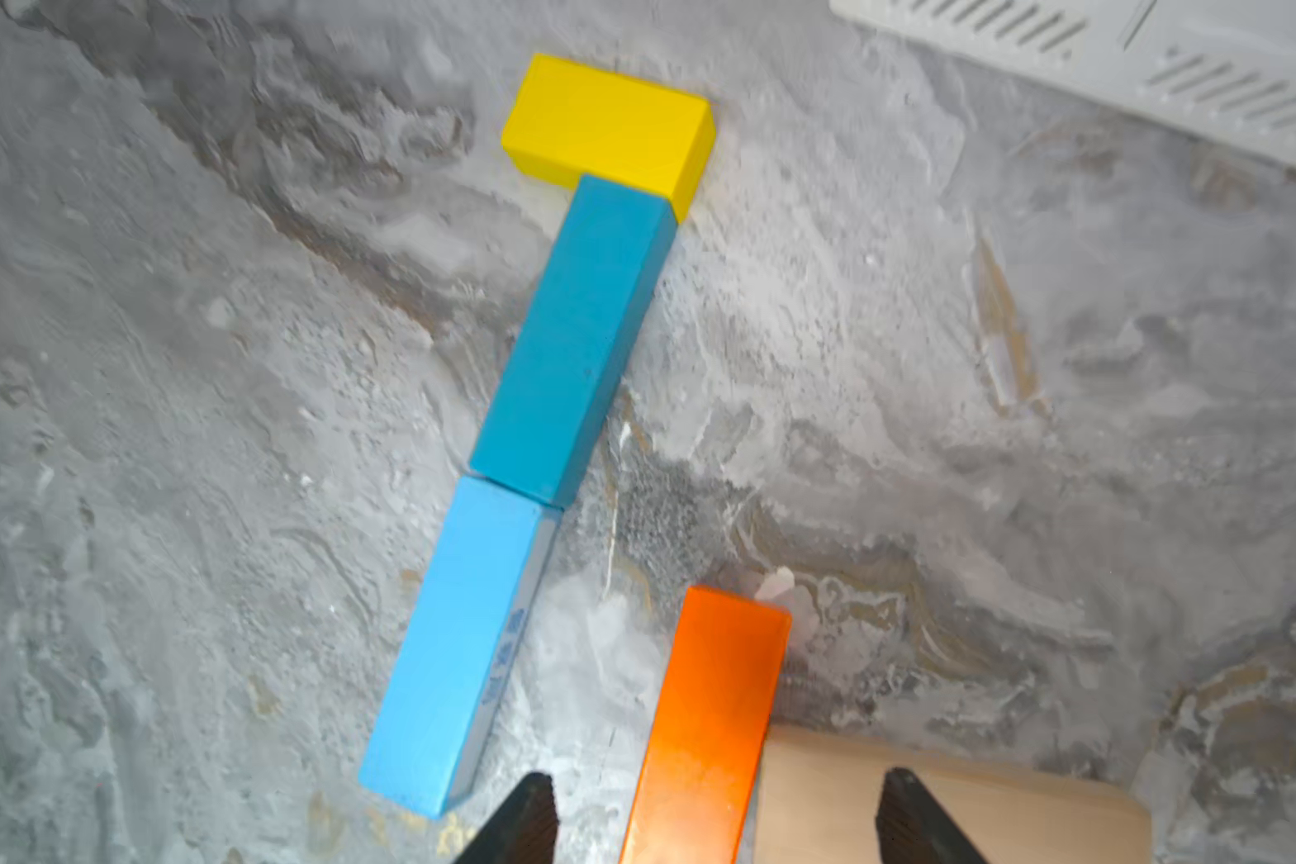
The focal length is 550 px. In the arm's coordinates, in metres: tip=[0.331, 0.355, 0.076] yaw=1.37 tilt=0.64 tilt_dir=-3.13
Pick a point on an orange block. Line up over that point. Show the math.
Orange block: pixel (718, 693)
Where the gripper would land: (753, 737)
Gap right in the picture ≈ -0.009 m
Gap up in the picture ≈ 0.010 m
Picture right, in the arm's axes = (cos(yaw), sin(yaw)) = (cos(1.37), sin(1.37)) = (0.199, 0.980)
Picture up, in the arm's axes = (-sin(yaw), cos(yaw)) = (-0.980, 0.199)
Move = gap right * picture right + gap up * picture up = -0.009 * (0.199, 0.980) + 0.010 * (-0.980, 0.199) = (-0.012, -0.007) m
Target = tip + move = (0.331, 0.355) + (-0.012, -0.007) = (0.319, 0.348) m
Distance to move = sqrt((-0.012)^2 + (-0.007)^2) = 0.014 m
Lined up already (within 0.02 m)? 0.014 < 0.02, so yes
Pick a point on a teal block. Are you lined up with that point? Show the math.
Teal block: pixel (619, 229)
Where the gripper would land: (753, 737)
Gap right in the picture ≈ -0.041 m
Gap up in the picture ≈ 0.132 m
Picture right, in the arm's axes = (cos(yaw), sin(yaw)) = (cos(1.37), sin(1.37)) = (0.199, 0.980)
Picture up, in the arm's axes = (-sin(yaw), cos(yaw)) = (-0.980, 0.199)
Move = gap right * picture right + gap up * picture up = -0.041 * (0.199, 0.980) + 0.132 * (-0.980, 0.199) = (-0.138, -0.014) m
Target = tip + move = (0.331, 0.355) + (-0.138, -0.014) = (0.193, 0.341) m
Distance to move = sqrt((-0.138)^2 + (-0.014)^2) = 0.139 m
Lined up (within 0.02 m)? 0.139 >= 0.02, so no
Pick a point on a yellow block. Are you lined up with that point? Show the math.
Yellow block: pixel (608, 125)
Where the gripper would land: (753, 737)
Gap right in the picture ≈ -0.046 m
Gap up in the picture ≈ 0.166 m
Picture right, in the arm's axes = (cos(yaw), sin(yaw)) = (cos(1.37), sin(1.37)) = (0.199, 0.980)
Picture up, in the arm's axes = (-sin(yaw), cos(yaw)) = (-0.980, 0.199)
Move = gap right * picture right + gap up * picture up = -0.046 * (0.199, 0.980) + 0.166 * (-0.980, 0.199) = (-0.172, -0.012) m
Target = tip + move = (0.331, 0.355) + (-0.172, -0.012) = (0.159, 0.343) m
Distance to move = sqrt((-0.172)^2 + (-0.012)^2) = 0.172 m
Lined up (within 0.02 m)? 0.172 >= 0.02, so no
